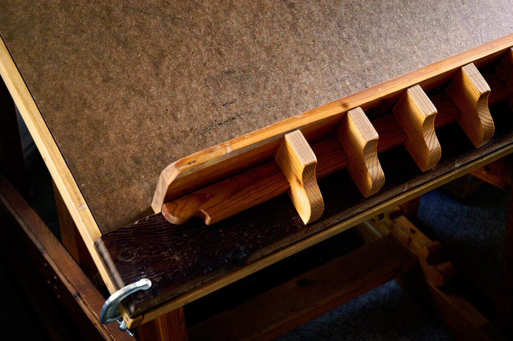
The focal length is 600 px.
how wide is the wooden peg at (301,175), more than 6.9 cm?
=> No
So how far is the metal clamp at (119,296) from the wooden peg at (301,175), in cm?
=> 24 cm
